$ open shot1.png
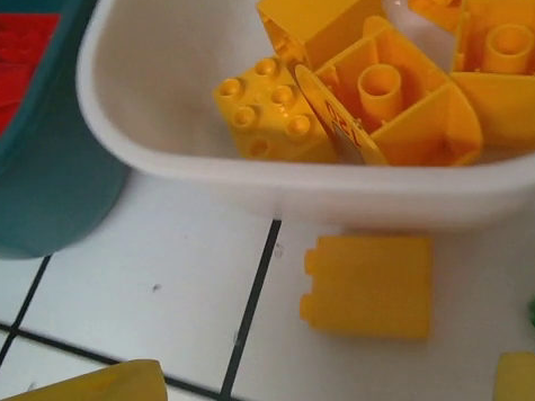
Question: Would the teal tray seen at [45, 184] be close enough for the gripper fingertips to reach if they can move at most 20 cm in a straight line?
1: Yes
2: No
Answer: 1

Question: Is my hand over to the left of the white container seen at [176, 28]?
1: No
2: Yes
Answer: 1

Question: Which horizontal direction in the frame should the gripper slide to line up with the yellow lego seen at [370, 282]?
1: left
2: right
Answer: 2

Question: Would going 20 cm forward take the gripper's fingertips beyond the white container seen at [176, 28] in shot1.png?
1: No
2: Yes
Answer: 2

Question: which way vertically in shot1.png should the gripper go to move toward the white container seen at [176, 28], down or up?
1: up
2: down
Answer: 1

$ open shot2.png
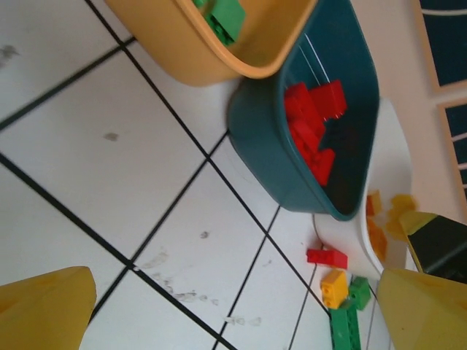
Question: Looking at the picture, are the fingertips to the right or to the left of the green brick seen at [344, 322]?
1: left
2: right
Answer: 1

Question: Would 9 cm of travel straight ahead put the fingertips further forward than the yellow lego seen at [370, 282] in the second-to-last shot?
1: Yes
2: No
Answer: 1

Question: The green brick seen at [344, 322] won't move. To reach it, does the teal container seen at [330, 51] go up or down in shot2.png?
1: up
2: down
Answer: 2

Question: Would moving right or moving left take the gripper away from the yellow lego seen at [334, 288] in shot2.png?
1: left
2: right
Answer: 1

